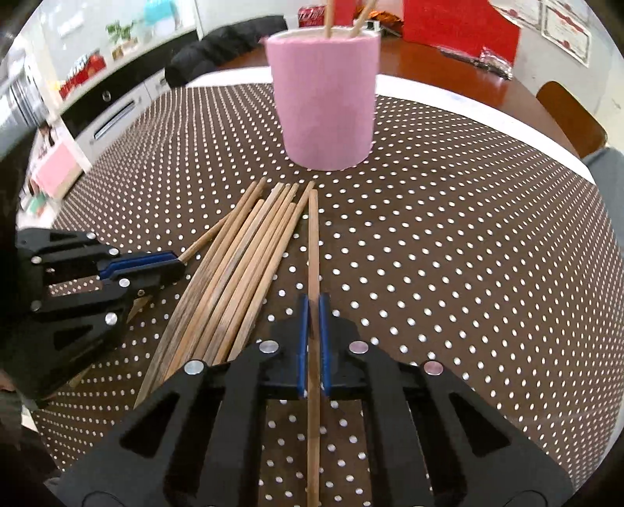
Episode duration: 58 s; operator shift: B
1. For the log: distance between the spot at (253,75) and the spot at (411,331), in centimeters? Number only.
44.6
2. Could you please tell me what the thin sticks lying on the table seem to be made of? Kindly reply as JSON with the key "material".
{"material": "wood"}
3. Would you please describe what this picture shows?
A black gripper holds one thin stick beside a bundle of similar sticks on a polka-dot tablecloth, with a cup behind them and a second gripper at the left.
4. I'd like to know the distance between the cup seen at (327,101) and the spot at (171,335). I need it in centimeters. Number only.
18.4
5. If you measured from the camera, would the spot at (253,75) or the cup seen at (327,101) be closer?
cup seen at (327,101)
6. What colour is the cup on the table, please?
Pink
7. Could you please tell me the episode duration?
58 s
